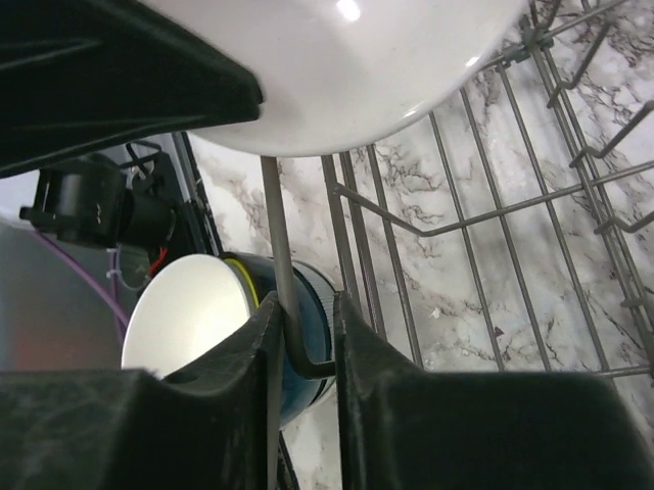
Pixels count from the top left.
Query: Work out whether the spot at <553, 159> or the spot at <410, 242> is the more distant one.
Result: spot at <410, 242>
Query: The spot at <128, 232> is how far from the camera in mm? Just the number.
Result: 428
Query: Let me know whether the spot at <534, 34> is farther from the camera than 500 millimeters.
Result: No.
Query: how about the spot at <54, 158>, is it farther than 200 millimeters from the camera
Result: No.
Query: Estimate depth: the spot at <549, 177>. In mm, please. Just the number.
Result: 285
